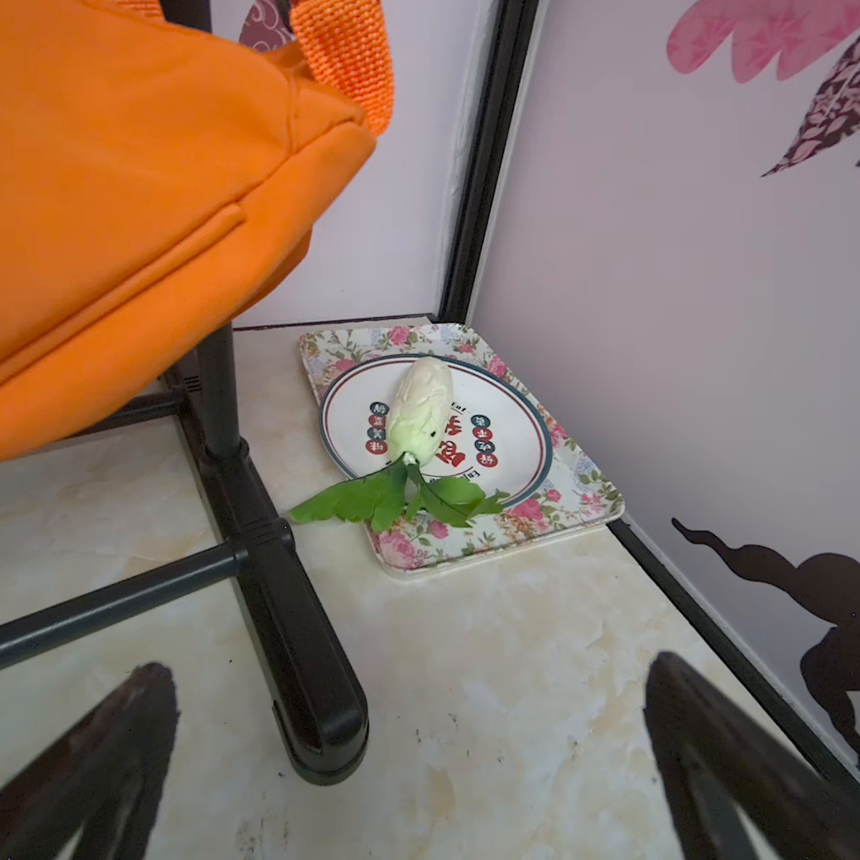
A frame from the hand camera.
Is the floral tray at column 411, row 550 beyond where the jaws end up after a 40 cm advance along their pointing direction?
No
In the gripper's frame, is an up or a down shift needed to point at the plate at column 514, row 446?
To aim directly at the plate at column 514, row 446, the end effector must shift, in its own frame, down.
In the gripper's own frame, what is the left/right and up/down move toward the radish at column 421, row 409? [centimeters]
Aligning the claw with the radish at column 421, row 409 in gripper coordinates takes 0.6 cm right and 8.6 cm down.
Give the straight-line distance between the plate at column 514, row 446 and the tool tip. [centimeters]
Approximately 36.2 cm.
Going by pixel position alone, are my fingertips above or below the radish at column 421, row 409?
The fingertips appear below the radish at column 421, row 409 in the image.
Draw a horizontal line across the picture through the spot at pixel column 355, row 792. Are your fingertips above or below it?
In the picture, the fingertips are above the spot at pixel column 355, row 792.
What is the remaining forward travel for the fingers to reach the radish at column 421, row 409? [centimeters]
The radish at column 421, row 409 is 29.3 cm ahead.
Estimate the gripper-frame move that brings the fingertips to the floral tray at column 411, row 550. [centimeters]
The gripper should go 0.2 cm left, 14.3 cm down and 20.0 cm forward.
